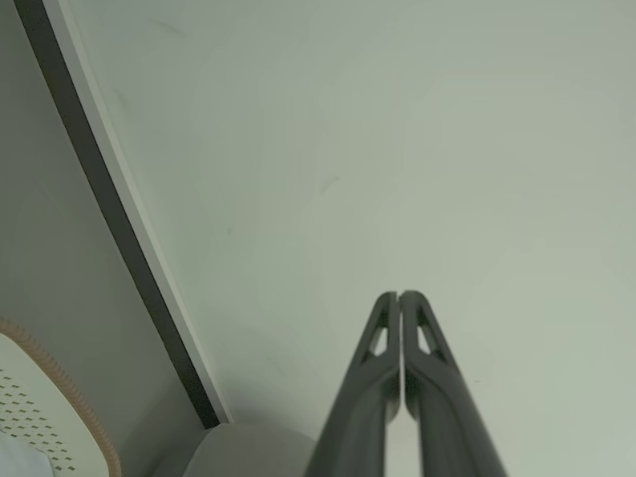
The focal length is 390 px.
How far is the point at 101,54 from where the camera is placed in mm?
591

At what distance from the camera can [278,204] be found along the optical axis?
0.63 meters

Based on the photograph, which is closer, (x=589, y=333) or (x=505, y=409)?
(x=589, y=333)

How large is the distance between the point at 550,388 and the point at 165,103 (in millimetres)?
815

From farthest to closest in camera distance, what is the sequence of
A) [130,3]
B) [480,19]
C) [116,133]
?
[116,133] > [130,3] > [480,19]

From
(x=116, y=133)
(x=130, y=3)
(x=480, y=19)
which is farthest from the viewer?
(x=116, y=133)

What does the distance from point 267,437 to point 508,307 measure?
490mm

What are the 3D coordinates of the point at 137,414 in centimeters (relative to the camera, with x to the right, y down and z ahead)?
(-31.9, 31.6, 73.1)

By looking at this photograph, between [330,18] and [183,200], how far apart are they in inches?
13.76

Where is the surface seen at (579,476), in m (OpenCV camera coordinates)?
(0.597, 0.552, 0.757)

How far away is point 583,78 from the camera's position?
1.488ft

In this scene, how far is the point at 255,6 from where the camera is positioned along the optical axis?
1.698 ft

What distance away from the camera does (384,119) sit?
537 mm

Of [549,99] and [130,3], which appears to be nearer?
[549,99]

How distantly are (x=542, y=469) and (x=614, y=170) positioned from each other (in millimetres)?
699

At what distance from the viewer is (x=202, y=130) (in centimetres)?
60.6

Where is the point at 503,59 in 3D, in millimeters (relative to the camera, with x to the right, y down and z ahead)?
(230, -226, 470)

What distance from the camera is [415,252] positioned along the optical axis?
0.61 meters

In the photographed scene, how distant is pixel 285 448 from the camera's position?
67.7 cm

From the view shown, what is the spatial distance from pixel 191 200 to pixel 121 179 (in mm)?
104

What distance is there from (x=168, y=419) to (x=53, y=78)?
0.62 metres

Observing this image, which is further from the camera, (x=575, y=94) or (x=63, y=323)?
(x=63, y=323)

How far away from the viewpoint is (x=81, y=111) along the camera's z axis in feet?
2.04
